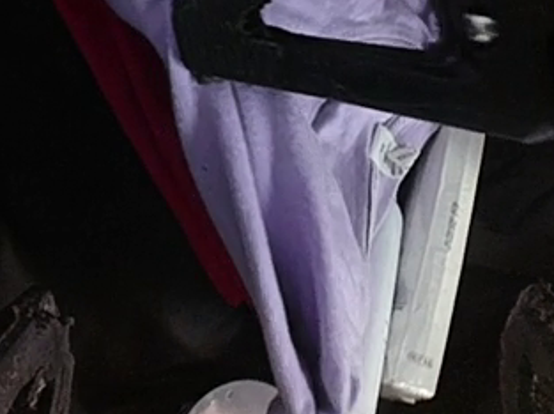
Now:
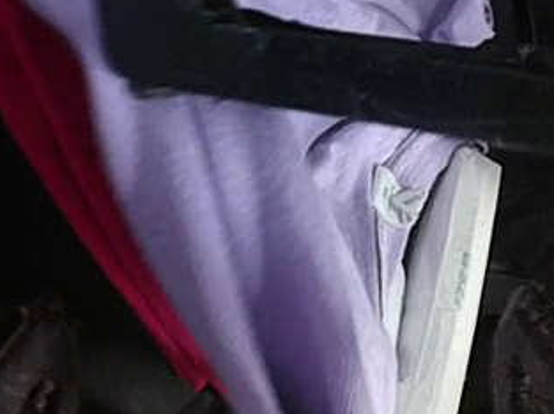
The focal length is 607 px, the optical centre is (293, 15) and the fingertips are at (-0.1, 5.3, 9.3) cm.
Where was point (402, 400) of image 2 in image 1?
[400, 324]
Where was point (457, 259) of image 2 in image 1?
[447, 207]
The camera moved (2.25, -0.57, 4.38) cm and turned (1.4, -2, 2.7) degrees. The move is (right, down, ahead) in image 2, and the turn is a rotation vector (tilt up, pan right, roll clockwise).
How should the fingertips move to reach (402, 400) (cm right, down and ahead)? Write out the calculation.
Match in image 1: (400, 324)
Lens distortion: too large to triangulate
Depth ~ 20.8 cm
Right of the camera ~ 4.4 cm
Down from the camera ~ 15.6 cm
Offset = (right, down, depth) - fingertips = (4.4, 15.6, 20.8) - (-0.1, 5.3, 9.3) = (4.5, 10.3, 11.5) cm
Between the fingers? no
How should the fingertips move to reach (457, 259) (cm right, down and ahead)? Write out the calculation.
Match in image 1: (447, 207)
Lens distortion: too large to triangulate
Depth ~ 25.4 cm
Right of the camera ~ 7.5 cm
Down from the camera ~ 11.1 cm
Offset = (right, down, depth) - fingertips = (7.5, 11.1, 25.4) - (-0.1, 5.3, 9.3) = (7.6, 5.8, 16.1) cm
Between the fingers? no
